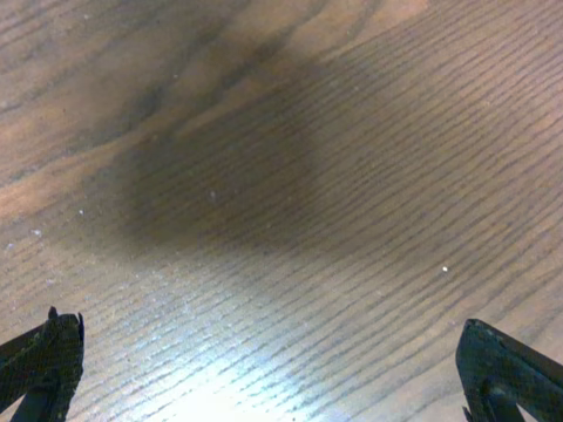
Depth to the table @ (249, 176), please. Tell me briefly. The camera is 6.9 in from the table @ (249, 176).
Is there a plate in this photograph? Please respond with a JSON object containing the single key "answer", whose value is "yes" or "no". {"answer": "no"}
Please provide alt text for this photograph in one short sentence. Two black gripper fingertips appear over a bare, speckled wood-grain surface marked by a shadow and a bright glare.
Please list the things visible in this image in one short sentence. The image shows a brown wood-grain surface with small pale specks, a shadow and a bright reflection, and two black gripper fingertips.
